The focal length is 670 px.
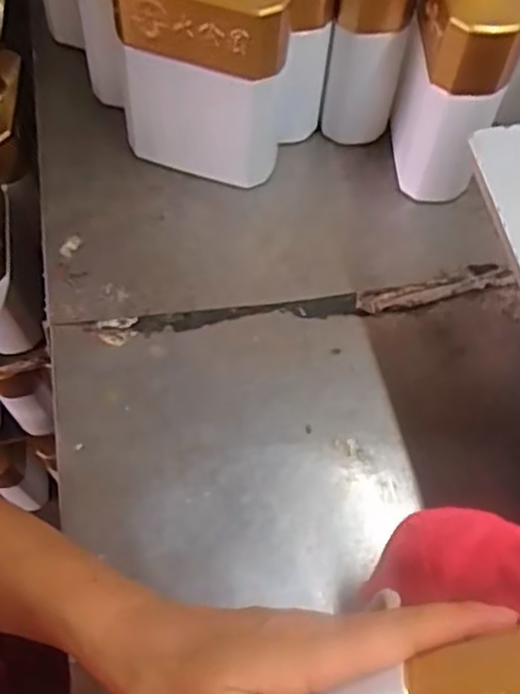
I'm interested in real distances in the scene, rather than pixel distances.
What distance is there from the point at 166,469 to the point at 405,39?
13.04 inches

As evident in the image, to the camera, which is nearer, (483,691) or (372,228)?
(483,691)

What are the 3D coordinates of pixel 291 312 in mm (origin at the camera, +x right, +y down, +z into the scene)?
(21, -19, 476)

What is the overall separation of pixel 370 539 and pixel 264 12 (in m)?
0.318

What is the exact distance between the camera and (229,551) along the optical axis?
369 mm

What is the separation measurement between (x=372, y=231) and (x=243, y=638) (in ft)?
1.158

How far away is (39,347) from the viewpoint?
2.062 feet

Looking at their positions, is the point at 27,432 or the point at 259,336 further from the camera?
the point at 27,432

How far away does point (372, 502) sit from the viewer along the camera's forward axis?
1.282ft

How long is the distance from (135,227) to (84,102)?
0.148 m

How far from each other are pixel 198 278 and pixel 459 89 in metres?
0.205

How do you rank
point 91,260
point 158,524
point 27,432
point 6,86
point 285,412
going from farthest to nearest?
1. point 27,432
2. point 6,86
3. point 91,260
4. point 285,412
5. point 158,524

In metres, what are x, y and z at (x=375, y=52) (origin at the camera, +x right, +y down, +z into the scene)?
(0.078, -0.195, 0.502)

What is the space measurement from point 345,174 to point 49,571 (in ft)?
1.282

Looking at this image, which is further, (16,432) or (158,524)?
(16,432)

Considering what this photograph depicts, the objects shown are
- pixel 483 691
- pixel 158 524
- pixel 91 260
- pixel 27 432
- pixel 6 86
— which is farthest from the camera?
pixel 27 432

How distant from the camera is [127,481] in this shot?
39.3cm

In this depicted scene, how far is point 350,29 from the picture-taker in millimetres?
492

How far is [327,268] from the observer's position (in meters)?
0.498

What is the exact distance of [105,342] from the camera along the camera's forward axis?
45.4 centimetres

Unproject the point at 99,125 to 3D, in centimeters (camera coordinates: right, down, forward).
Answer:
(-13.2, -17.2, 57.4)

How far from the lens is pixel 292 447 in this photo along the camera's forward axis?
0.413m

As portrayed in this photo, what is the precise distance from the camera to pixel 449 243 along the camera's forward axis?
507 mm
